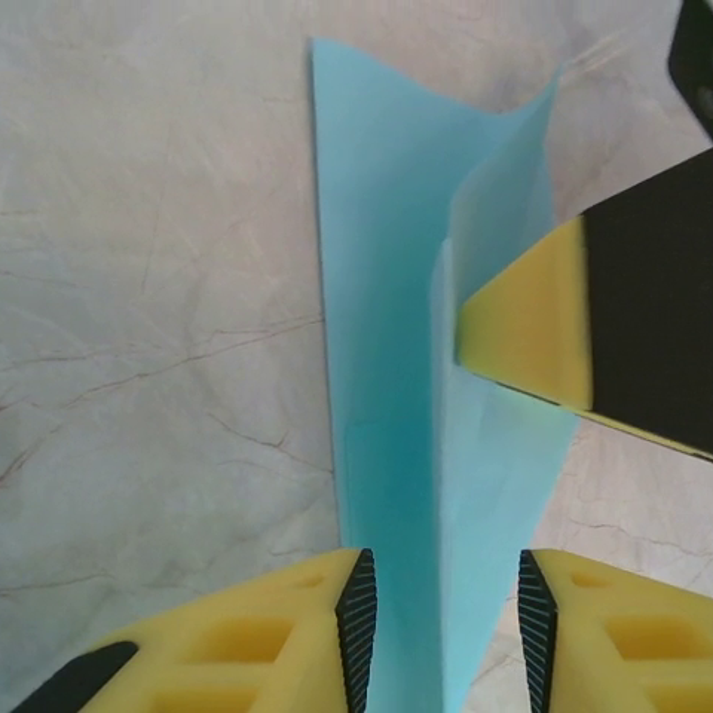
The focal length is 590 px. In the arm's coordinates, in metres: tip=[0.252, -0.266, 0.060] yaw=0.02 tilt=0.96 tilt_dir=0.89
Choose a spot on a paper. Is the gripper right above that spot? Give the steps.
Paper: pixel (391, 297)
Where the gripper would land: (303, 557)
Offset right in the picture ≈ 0.021 m
Offset up in the picture ≈ 0.063 m
Picture right, in the arm's axes = (cos(yaw), sin(yaw)) = (cos(0.02), sin(0.02)) = (1.000, 0.020)
Picture up, in the arm's axes = (-sin(yaw), cos(yaw)) = (-0.020, 1.000)
Move = offset right × picture right + offset up × picture up = 0.021 × (1.000, 0.020) + 0.063 × (-0.020, 1.000) = (0.020, 0.063) m
Target = tip + move = (0.252, -0.266) + (0.020, 0.063) = (0.272, -0.203) m
Distance to move = √(0.020² + 0.063²) = 0.066 m
Lined up (within 0.02 m)? 0.066 ≥ 0.02, so no
